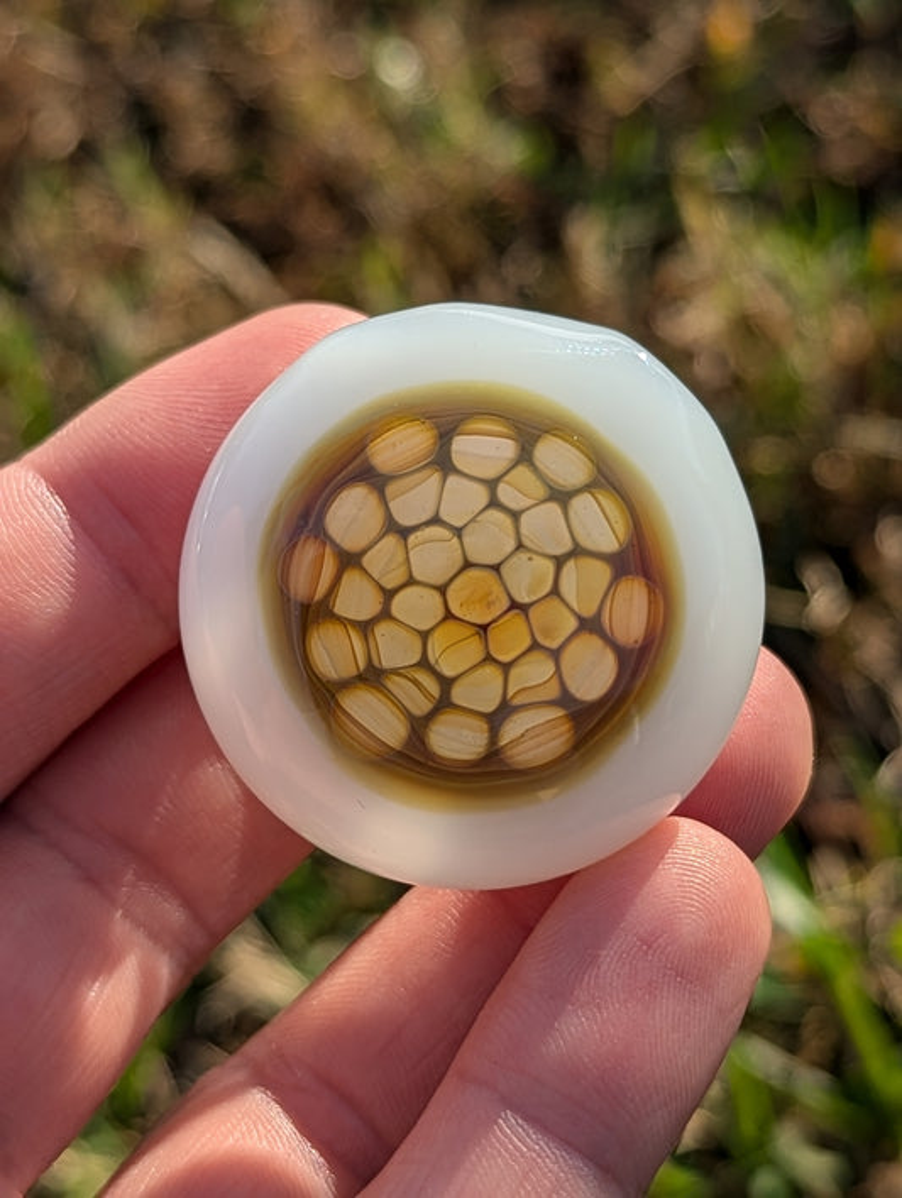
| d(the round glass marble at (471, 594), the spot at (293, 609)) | 1 cm |
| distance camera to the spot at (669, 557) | 14 cm |
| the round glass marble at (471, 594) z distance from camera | 14 cm |
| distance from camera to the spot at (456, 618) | 14 cm |
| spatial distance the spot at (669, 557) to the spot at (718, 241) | 6 cm |
